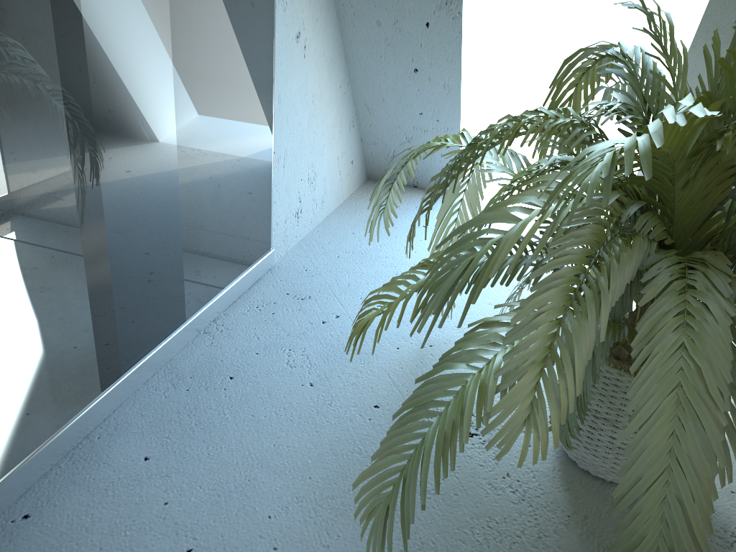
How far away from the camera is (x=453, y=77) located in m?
2.20

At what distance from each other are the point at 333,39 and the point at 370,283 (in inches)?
33.0

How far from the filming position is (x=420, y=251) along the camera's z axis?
2.22m

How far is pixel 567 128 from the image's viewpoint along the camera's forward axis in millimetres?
1038

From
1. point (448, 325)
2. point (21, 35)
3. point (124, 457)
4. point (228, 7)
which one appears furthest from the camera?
point (448, 325)

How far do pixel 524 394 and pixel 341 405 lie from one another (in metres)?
0.66

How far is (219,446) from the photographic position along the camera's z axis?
1.28 metres

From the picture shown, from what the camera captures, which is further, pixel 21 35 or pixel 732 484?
pixel 732 484

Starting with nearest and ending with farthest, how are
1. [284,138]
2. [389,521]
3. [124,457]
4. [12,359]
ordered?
[389,521], [12,359], [124,457], [284,138]

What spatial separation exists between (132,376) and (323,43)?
4.04ft

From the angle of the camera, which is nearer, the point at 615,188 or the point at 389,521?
the point at 389,521

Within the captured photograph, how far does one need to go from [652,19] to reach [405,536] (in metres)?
0.90

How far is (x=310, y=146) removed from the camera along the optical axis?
6.96ft

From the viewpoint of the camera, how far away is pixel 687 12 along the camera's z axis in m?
2.00

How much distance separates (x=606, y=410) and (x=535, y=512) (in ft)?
0.76

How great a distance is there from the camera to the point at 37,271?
41.5 inches

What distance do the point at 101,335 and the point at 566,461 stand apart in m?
0.98

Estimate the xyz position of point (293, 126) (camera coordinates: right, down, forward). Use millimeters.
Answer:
(-228, -458, 1955)

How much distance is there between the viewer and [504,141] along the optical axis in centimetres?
103

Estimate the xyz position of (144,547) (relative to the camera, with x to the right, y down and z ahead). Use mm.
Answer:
(-368, 448, 1052)

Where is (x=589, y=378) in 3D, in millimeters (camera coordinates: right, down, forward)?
(358, 165, 1029)

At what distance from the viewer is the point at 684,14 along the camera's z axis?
205cm

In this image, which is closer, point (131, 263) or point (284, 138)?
point (131, 263)
